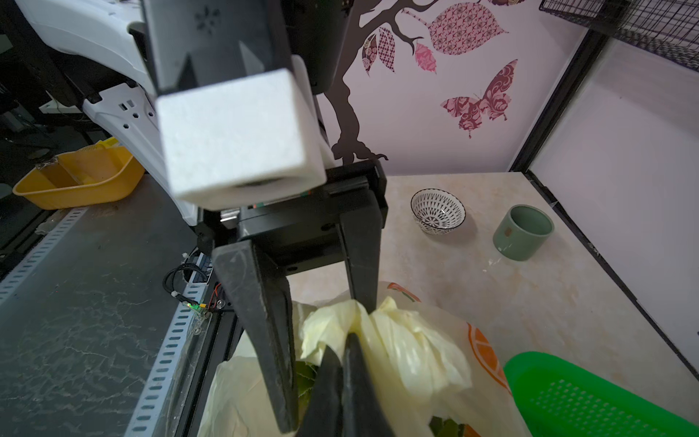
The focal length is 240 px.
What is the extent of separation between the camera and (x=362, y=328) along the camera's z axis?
100 millimetres

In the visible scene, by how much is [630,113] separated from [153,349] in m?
0.97

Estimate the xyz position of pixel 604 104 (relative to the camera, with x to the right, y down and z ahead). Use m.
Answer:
(0.569, -0.211, 0.525)

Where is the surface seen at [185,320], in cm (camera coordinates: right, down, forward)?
(-27.8, 18.4, 43.7)

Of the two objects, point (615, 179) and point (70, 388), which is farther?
point (615, 179)

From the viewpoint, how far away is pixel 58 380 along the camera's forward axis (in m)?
0.38

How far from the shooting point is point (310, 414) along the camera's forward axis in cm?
6.0

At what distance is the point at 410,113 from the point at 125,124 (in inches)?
22.73

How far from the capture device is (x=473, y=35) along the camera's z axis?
524 millimetres

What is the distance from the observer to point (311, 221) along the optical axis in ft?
0.39

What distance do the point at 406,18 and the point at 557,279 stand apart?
579 millimetres

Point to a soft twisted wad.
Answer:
[381, 322]

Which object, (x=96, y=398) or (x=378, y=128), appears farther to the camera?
(x=378, y=128)

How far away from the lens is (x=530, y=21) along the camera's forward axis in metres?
0.51

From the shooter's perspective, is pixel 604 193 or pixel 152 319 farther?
pixel 604 193

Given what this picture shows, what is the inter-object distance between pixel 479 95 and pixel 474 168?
0.22 metres

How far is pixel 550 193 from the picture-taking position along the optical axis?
0.66 metres

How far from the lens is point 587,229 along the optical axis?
1.858 ft
